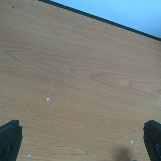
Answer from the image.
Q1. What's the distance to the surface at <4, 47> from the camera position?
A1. around 303 millimetres

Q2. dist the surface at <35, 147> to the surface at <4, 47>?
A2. around 229 millimetres

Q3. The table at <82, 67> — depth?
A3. around 333 millimetres

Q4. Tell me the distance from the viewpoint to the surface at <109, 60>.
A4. around 364 millimetres

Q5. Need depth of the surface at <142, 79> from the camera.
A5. around 366 millimetres

